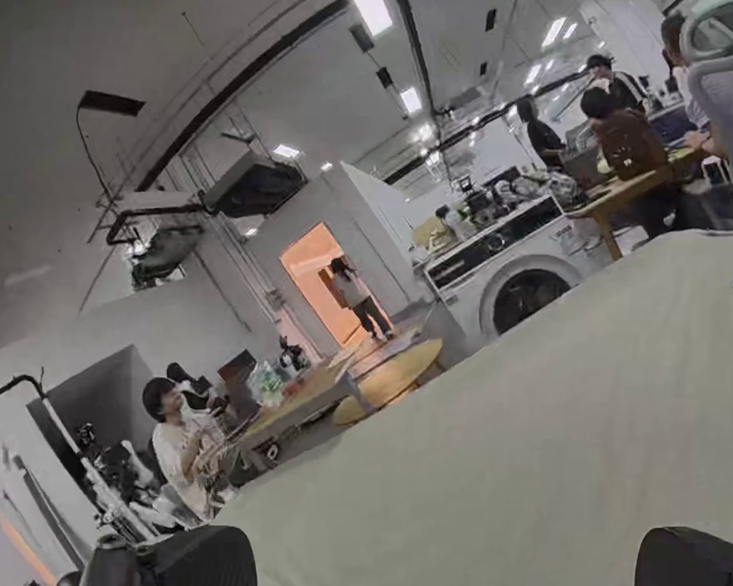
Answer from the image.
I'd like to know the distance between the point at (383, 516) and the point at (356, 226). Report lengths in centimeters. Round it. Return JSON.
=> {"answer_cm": 601}
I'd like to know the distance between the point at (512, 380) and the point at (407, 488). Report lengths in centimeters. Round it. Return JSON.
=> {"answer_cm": 33}
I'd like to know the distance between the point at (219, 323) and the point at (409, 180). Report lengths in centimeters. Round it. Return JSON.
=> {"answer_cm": 479}
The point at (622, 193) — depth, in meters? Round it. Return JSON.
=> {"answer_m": 1.10}
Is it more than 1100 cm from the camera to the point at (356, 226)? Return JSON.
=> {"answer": false}
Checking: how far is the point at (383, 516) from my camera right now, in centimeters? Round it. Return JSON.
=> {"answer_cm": 57}
